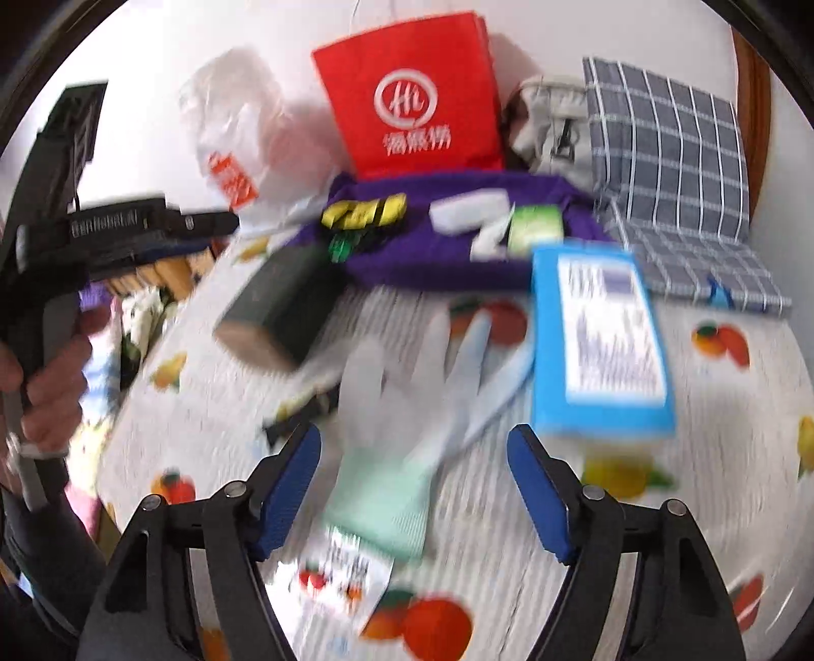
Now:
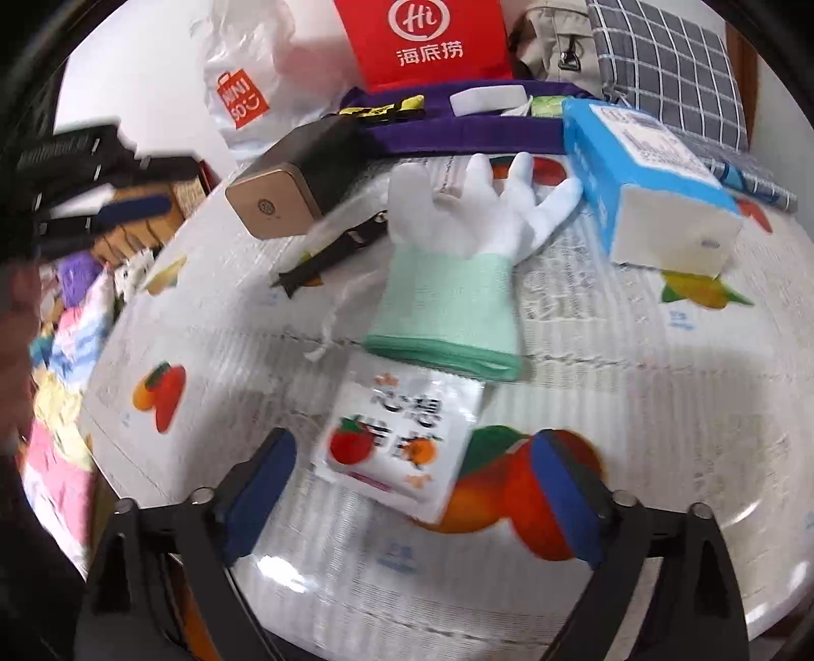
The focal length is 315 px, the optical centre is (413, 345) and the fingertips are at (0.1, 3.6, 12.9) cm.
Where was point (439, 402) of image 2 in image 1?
[367, 566]
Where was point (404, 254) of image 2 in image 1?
[350, 458]
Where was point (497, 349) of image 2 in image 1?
[406, 546]
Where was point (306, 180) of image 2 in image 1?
[279, 338]
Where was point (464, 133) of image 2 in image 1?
[433, 273]
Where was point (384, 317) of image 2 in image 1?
[335, 504]
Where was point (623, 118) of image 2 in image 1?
[590, 284]
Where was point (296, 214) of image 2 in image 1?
[274, 362]
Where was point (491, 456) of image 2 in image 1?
[395, 606]
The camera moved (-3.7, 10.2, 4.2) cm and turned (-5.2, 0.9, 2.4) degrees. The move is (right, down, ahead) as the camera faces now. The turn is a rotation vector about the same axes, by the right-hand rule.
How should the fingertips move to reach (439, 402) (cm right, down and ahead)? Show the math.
In image 1: (367, 566)
Lens distortion: too large to triangulate
Estimated depth ≈ 13.4 cm
Right of the camera = (x - centre x) * depth / focal length = (439 - 413) * 13.4 / 315 = 1.1 cm
Down from the camera = (y - centre y) * depth / focal length = (402 - 345) * 13.4 / 315 = 2.4 cm
From the fingertips = (right, down, depth) - fingertips = (1.1, 2.4, 13.4) - (0.1, 3.6, 12.9) = (1.0, -1.2, 0.5) cm
Would closing now pinch that exact spot? maybe
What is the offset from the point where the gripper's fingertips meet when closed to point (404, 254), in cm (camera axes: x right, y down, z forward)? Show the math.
In image 1: (350, 458)
Lens distortion: small
Without the rotation = (350, 458) rotated by (5.2, -0.9, -2.4) degrees = (351, 430)
Shift in y = 430 - 254 = 176 px
Pixels from centre = 430 - 345 = 85 px
Depth = (focal length * move down - pixels from centre * move ahead) / shift = (315 * 10.2 - 85 * 4.2) / 176 = (3213 - 357) / 176 = 2856 / 176 = 16.2 cm
Right of the camera ≈ -0.5 cm
Down from the camera ≈ -4.9 cm
From the fingertips = (right, down, depth) - fingertips = (-0.5, -4.9, 16.2) - (0.1, 3.6, 12.9) = (-0.6, -8.5, 3.3) cm
Would closing now pinch that exact spot? no
